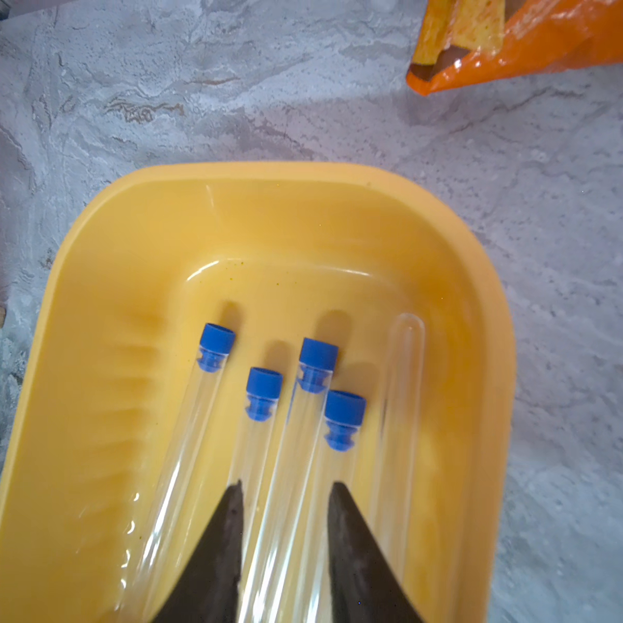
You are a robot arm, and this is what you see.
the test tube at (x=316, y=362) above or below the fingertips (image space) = above
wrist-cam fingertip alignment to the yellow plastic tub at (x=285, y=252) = 0.1 cm to the right, then 3.4 cm up
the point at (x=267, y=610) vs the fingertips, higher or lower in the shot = lower
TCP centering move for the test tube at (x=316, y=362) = 1.4 cm to the right, then 0.1 cm up
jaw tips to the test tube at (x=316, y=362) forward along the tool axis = 6.1 cm
